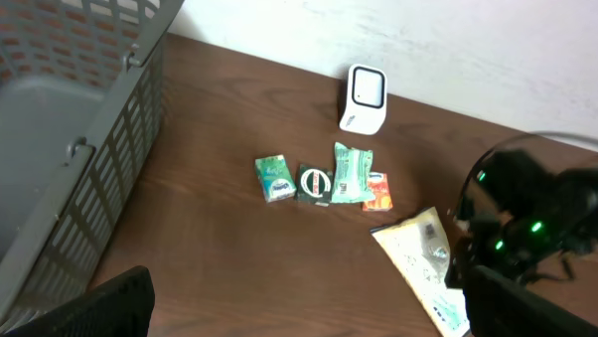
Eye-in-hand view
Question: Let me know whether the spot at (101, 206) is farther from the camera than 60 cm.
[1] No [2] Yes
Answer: 1

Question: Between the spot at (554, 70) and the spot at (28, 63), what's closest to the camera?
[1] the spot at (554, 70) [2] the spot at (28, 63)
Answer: 2

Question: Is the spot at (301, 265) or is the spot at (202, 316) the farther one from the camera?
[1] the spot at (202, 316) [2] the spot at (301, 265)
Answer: 2

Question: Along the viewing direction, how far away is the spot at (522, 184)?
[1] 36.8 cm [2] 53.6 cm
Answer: 1

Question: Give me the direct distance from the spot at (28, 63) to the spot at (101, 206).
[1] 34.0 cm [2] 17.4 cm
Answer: 1

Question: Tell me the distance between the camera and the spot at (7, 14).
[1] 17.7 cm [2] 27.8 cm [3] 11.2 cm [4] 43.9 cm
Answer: 4

